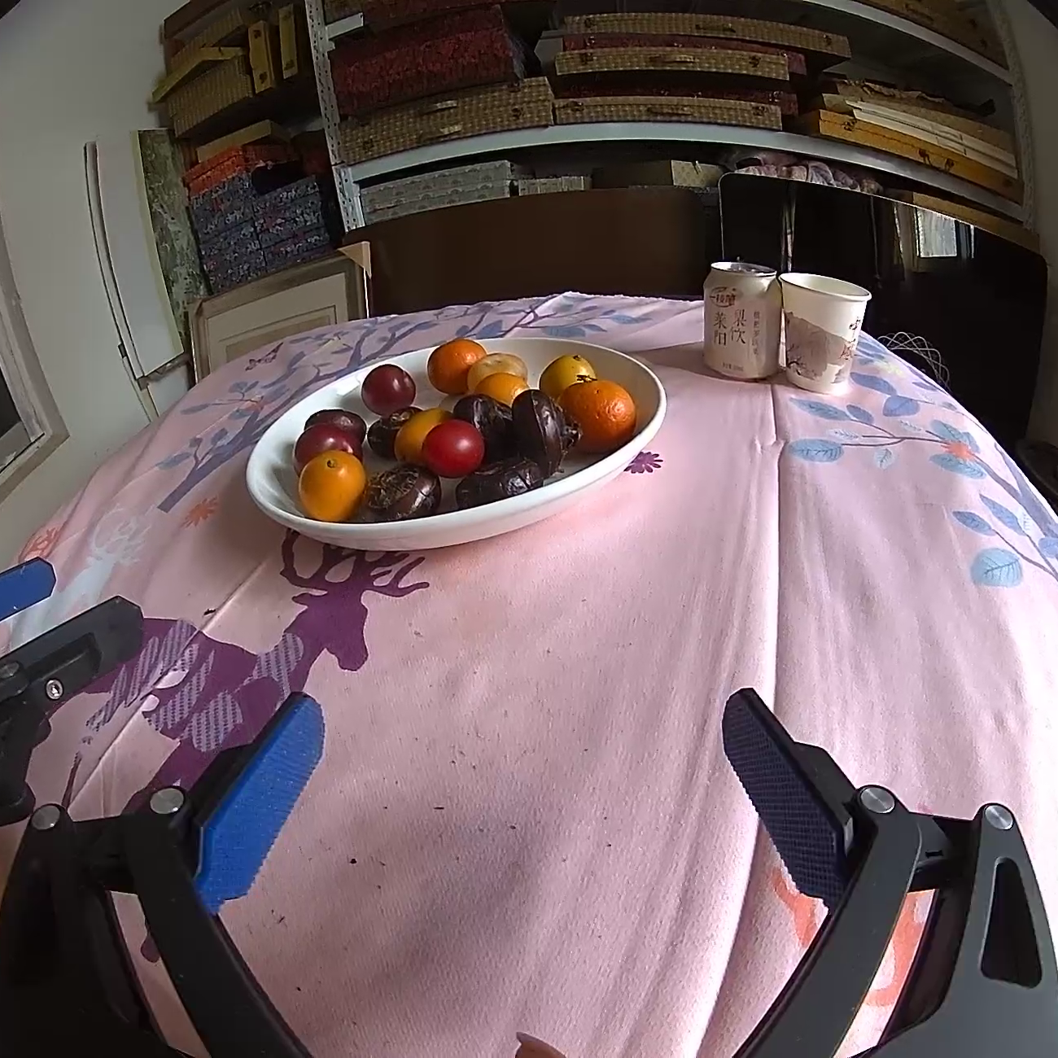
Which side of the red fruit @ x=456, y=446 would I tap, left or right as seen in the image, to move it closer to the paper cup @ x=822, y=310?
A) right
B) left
B
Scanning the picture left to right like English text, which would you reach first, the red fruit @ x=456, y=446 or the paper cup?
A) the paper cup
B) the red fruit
B
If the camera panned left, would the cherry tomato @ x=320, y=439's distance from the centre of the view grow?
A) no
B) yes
A
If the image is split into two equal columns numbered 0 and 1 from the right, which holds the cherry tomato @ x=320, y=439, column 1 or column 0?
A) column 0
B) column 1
B
